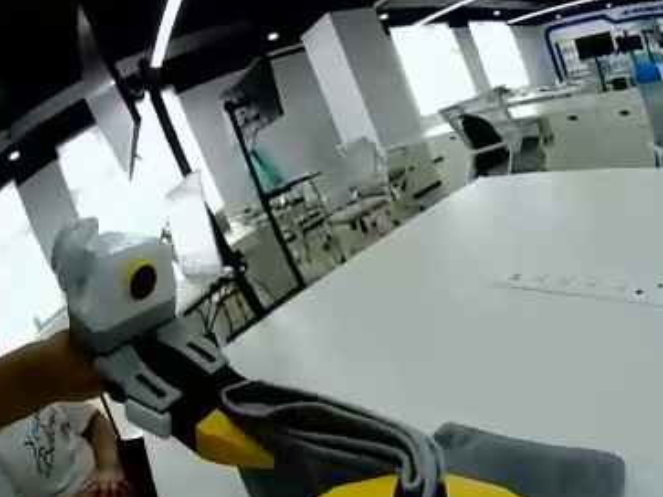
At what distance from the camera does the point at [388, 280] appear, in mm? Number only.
758

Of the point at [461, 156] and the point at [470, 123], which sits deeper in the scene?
point at [461, 156]

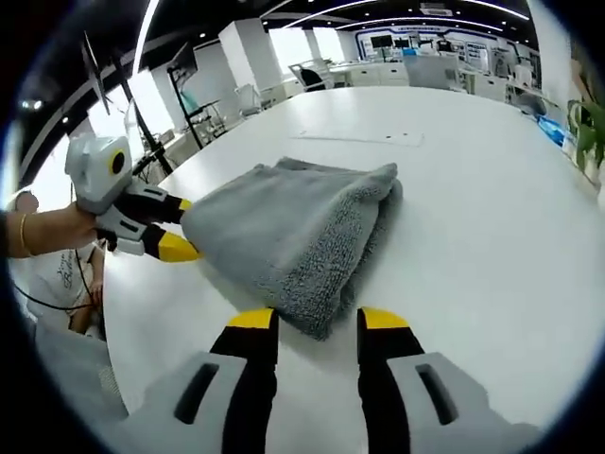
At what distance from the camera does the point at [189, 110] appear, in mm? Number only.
1397

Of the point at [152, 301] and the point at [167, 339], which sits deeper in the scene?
point at [152, 301]

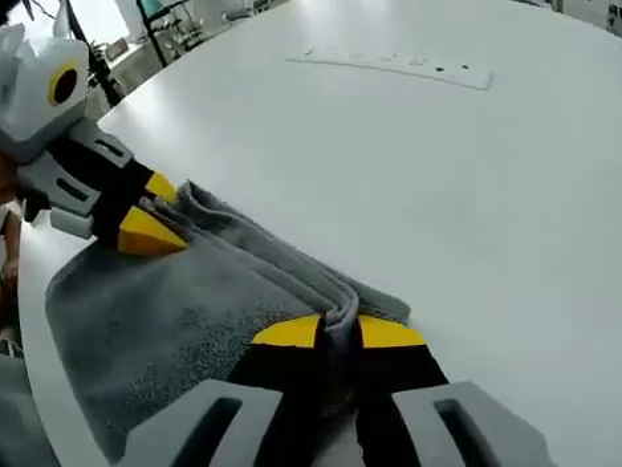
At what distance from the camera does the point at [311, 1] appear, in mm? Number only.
638

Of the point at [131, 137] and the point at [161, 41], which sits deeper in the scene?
point at [161, 41]

